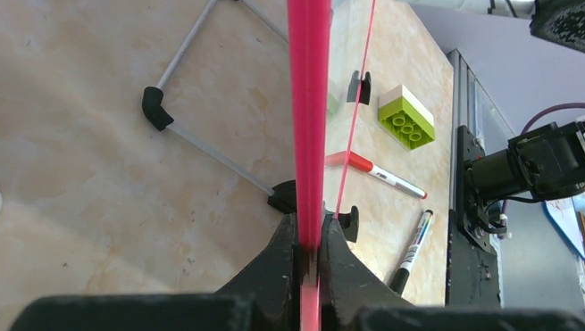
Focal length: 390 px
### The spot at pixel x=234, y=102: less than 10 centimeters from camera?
No.

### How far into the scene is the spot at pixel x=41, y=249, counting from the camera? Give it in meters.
Roughly 0.17 meters.

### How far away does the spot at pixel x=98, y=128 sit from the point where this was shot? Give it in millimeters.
Roughly 206 millimeters.

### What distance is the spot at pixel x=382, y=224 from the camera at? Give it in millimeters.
Roughly 356 millimeters.

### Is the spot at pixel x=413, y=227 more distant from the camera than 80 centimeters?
No.

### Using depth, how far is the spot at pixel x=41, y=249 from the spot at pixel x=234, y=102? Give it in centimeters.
Roughly 15 centimeters.

